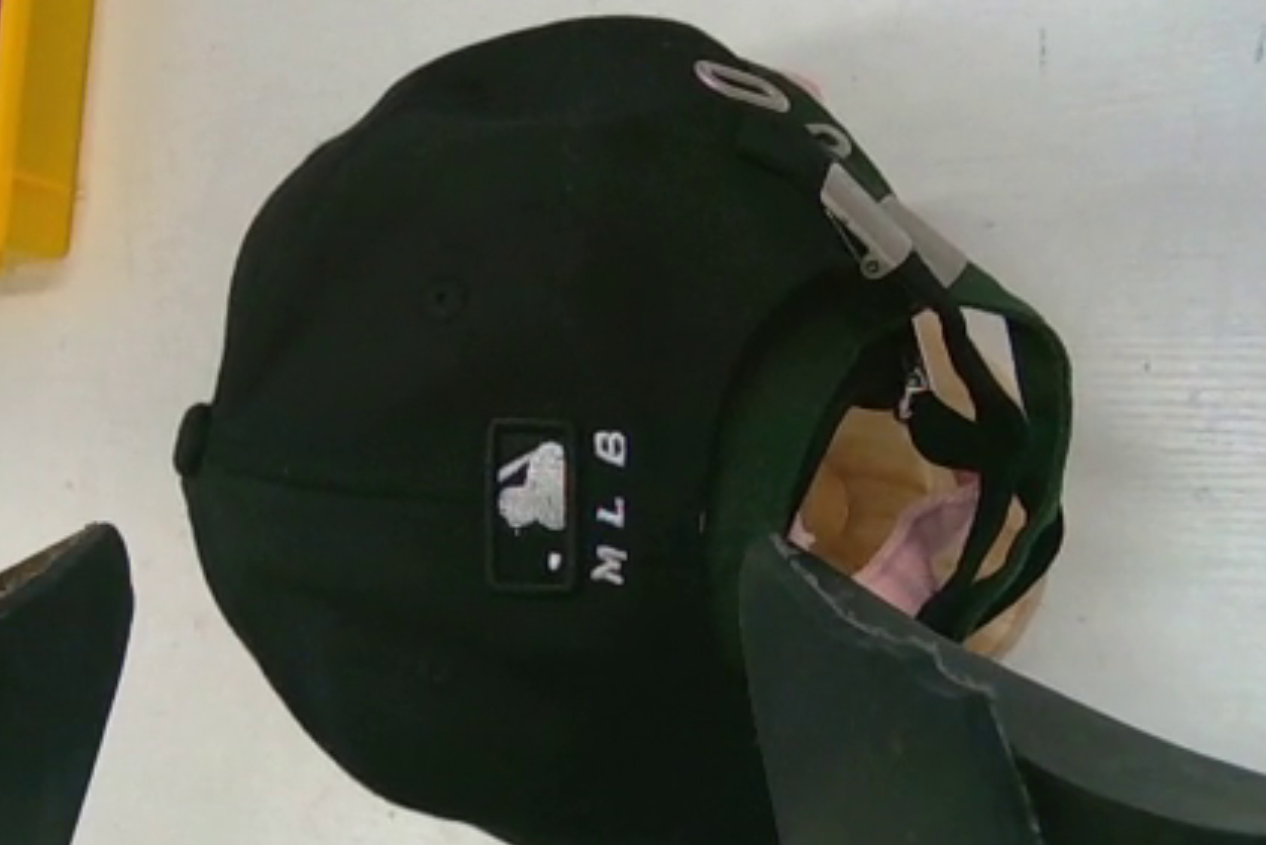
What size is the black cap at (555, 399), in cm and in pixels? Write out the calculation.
Physical size ~ 16.5 cm
Endpoints: (425, 809), (675, 24)
Size in pixels = sqrt((675 - 425)**2 + (809 - 24)**2) = 824 px
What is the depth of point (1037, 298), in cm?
39.1
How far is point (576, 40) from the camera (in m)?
0.244
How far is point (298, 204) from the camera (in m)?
0.248
